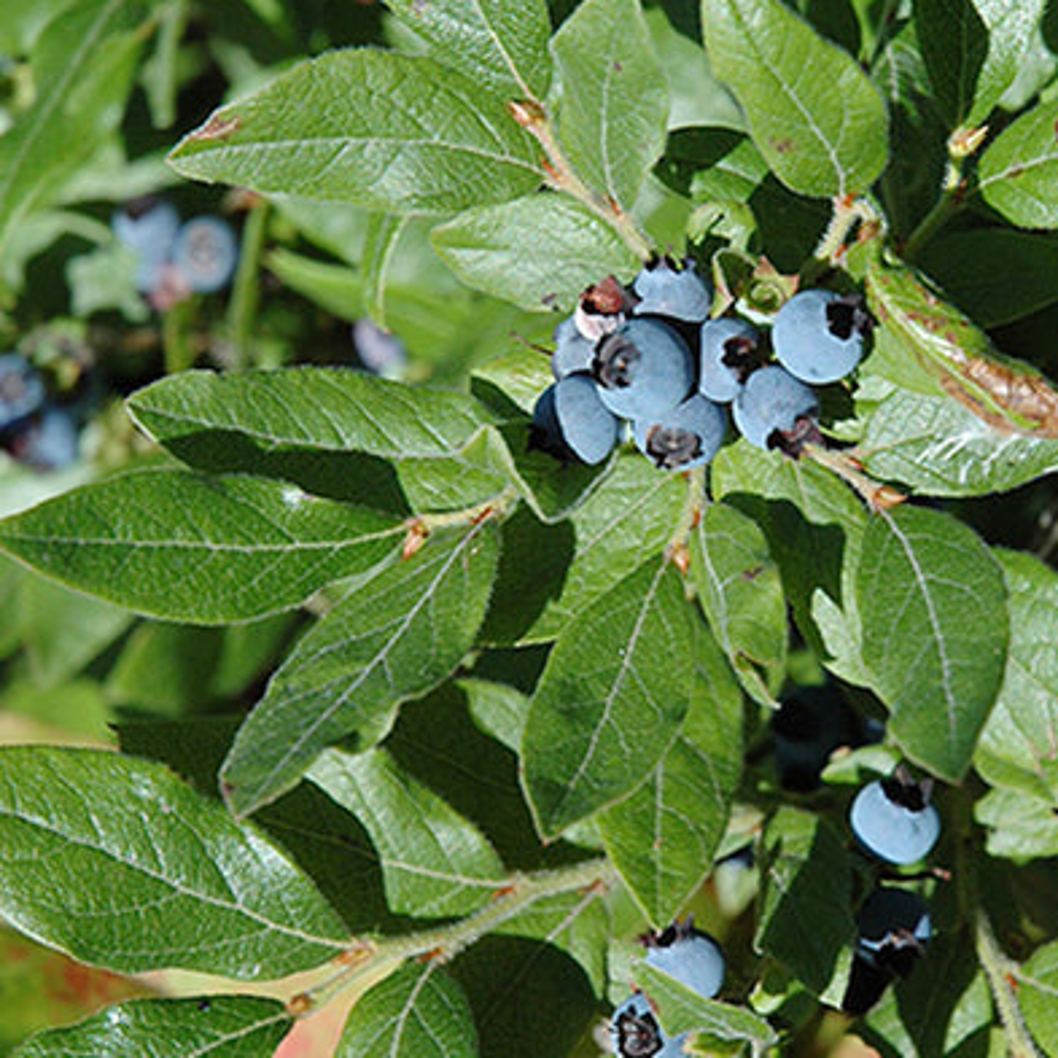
Length of the cluster of blue berries @ (690, 370) (longest side), in inches? Round it.
~1in
Give me the depth of the cluster of blue berries @ (690, 370). I need it in inches. Round it.
~8in
What depth would a depth sensor at the camera report for the ripe blueberry @ (642, 367), in inches? Round it.
~8in
